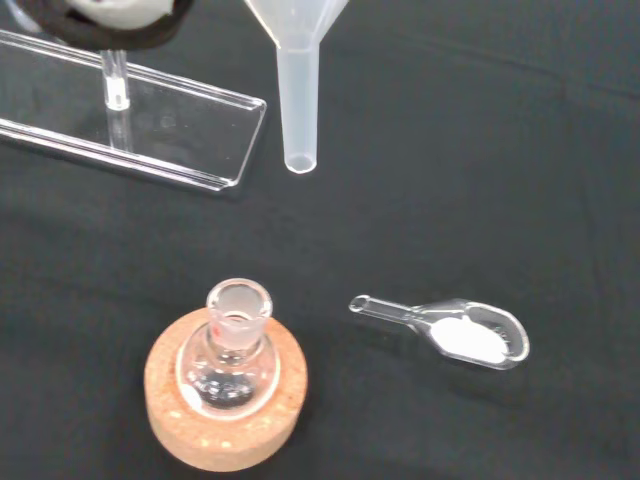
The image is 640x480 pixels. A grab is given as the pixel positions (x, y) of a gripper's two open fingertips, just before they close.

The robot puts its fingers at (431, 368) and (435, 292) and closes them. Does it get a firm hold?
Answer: Yes

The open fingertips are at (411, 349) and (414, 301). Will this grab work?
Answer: Yes

